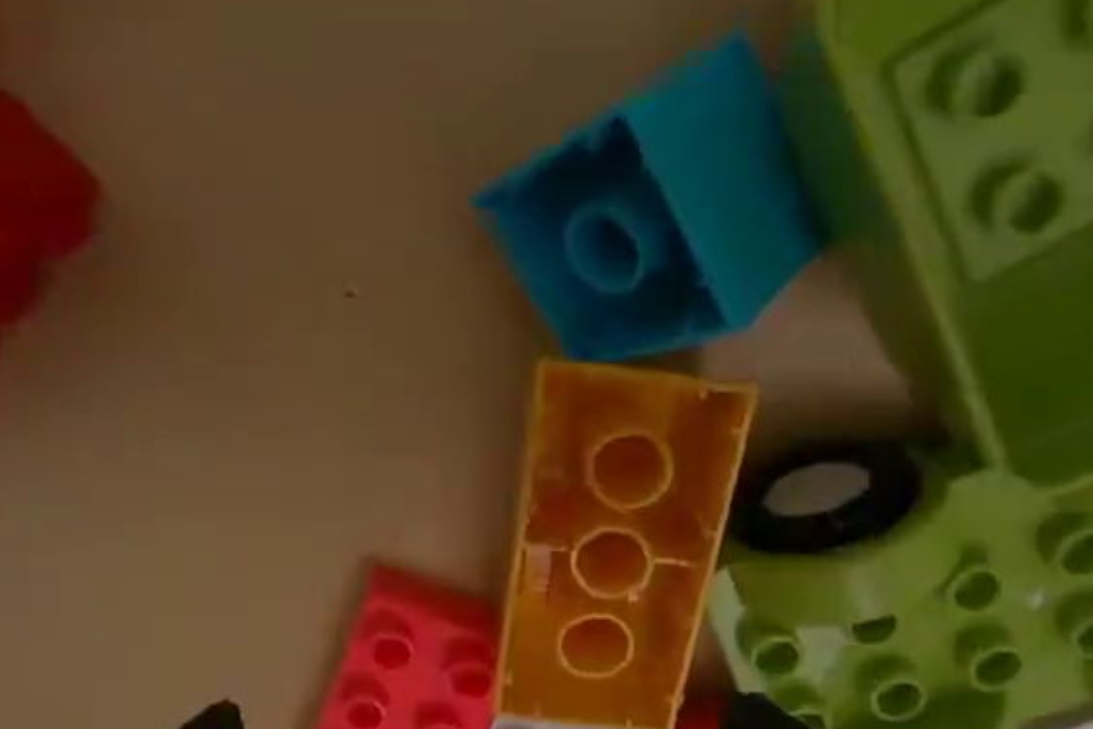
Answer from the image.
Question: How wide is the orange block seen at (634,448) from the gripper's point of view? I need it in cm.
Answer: Just about 3.1 centimetres.

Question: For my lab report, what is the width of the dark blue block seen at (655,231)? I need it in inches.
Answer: Just about 1.6 inches.

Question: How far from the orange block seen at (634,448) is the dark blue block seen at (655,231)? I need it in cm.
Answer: Around 3.2 centimetres.

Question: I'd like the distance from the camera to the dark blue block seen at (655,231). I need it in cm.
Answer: I'd say 10.3 centimetres.

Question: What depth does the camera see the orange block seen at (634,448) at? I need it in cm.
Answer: The camera is 11.7 centimetres from the orange block seen at (634,448).

